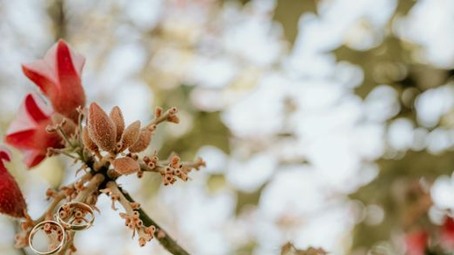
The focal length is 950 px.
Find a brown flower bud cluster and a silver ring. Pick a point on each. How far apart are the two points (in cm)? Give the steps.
Brown flower bud cluster: at (119, 133), depth ≈ 52.3 cm
Silver ring: at (69, 213), depth ≈ 49.7 cm
Offset across the image ≈ 5.0 cm
Depth offset = 52.3 - 49.7 = 2.6 cm
Distance = √(offset across the image² + depth offset²) = √(5.0² + 2.6²) = 5.6 cm
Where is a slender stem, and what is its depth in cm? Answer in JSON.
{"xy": [63, 251], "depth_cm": 50.4}
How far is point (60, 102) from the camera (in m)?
0.575
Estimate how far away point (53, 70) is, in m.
0.581
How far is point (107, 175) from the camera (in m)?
0.517
